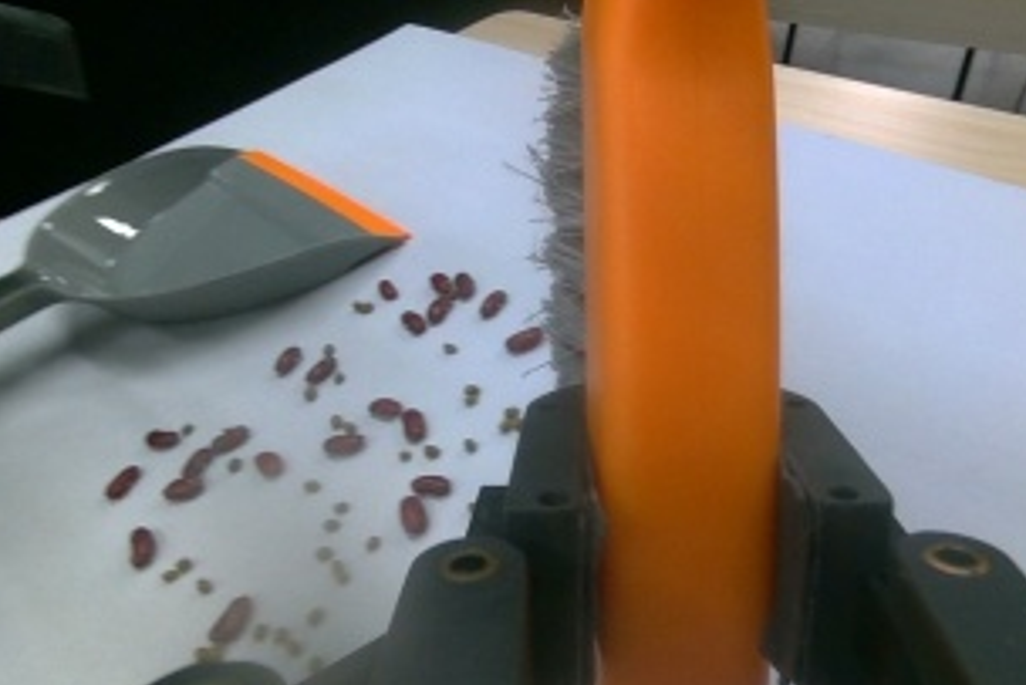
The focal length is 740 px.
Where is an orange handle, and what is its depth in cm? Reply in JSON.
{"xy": [683, 227], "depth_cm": 8.0}
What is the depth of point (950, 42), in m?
1.27
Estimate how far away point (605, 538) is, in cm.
8.3
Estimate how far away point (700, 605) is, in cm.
8.3
